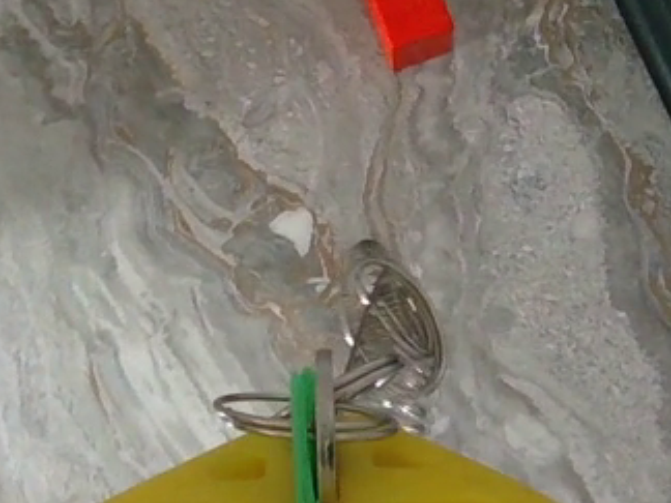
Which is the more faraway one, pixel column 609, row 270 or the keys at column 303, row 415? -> pixel column 609, row 270
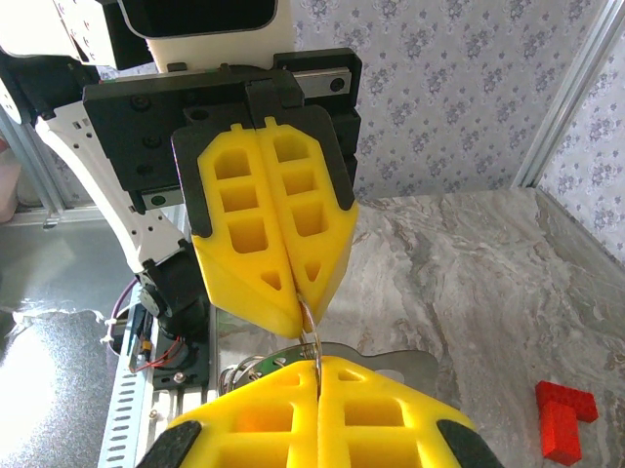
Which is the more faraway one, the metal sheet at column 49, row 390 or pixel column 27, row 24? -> the metal sheet at column 49, row 390
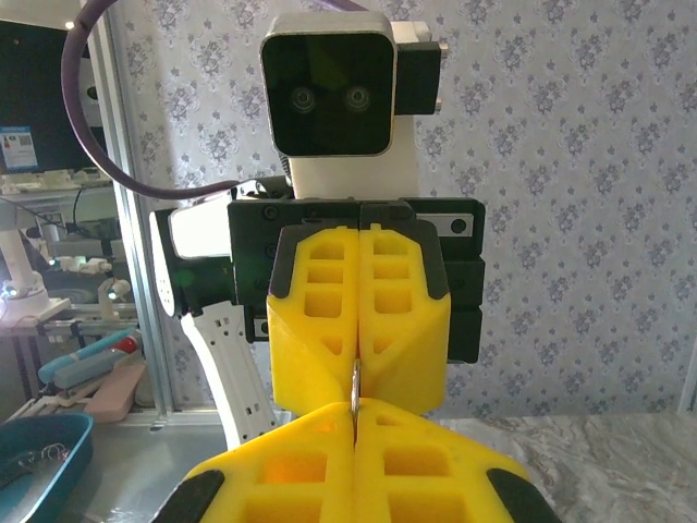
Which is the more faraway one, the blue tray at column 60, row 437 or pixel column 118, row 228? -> pixel column 118, row 228
